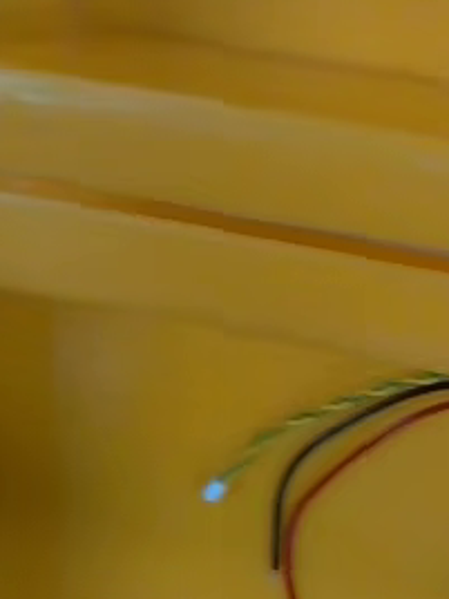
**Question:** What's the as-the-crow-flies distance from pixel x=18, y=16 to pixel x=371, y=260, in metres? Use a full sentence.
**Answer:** The estimated distance from pixel x=371, y=260 to pixel x=18, y=16 is 0.083 m.

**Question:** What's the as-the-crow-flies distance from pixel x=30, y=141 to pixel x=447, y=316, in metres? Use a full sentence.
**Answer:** The estimated distance from pixel x=447, y=316 to pixel x=30, y=141 is 0.064 m.

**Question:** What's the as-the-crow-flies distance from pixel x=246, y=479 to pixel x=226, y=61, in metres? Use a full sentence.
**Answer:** The estimated distance from pixel x=226, y=61 to pixel x=246, y=479 is 0.096 m.

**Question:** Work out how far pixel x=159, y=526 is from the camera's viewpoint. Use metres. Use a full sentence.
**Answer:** Pixel x=159, y=526 appears at a camera distance of 0.219 m.

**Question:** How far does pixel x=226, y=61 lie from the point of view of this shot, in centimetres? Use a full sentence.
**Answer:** Along the camera's viewing axis, pixel x=226, y=61 is 17.4 cm out.

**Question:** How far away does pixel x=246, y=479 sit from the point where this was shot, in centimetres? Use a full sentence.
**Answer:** The camera sees pixel x=246, y=479 at a depth of 21.2 cm.

